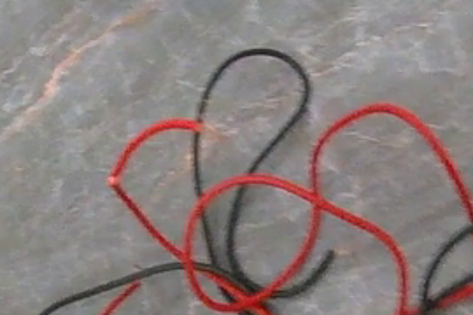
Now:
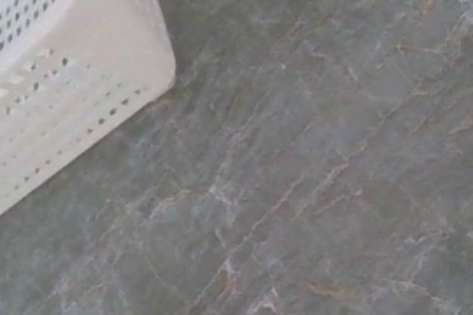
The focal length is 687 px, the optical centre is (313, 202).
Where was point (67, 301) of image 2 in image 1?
[366, 34]
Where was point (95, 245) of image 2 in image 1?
out of view
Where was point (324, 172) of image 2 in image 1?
out of view
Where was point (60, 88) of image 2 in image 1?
out of view
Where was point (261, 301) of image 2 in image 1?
out of view
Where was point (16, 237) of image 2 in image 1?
out of view
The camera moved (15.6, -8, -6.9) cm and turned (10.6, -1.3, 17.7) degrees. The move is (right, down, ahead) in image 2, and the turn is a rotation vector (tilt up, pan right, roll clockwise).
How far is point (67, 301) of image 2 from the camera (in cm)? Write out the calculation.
Same point in image 1: (366, 34)
Lens distortion: small
Corrected for the turn = (366, 34) rotated by (-10.6, 1.3, -17.7) degrees = (347, 152)
Shift in x = 347 - 67 = 280 px
Pixels from centre = 347 - 313 = 34 px
Depth = (focal length * move right - pixels from centre * move ahead) / shift = (687 * 15.6 - 34 * (-6.9)) / 280 = (10717.2 - (-234.6)) / 280 = 10951.8 / 280 = 39.1 cm
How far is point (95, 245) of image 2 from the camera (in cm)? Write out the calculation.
Same point in image 1: out of view, so can't triangulate
Depth by eye ≈ 39.1 cm
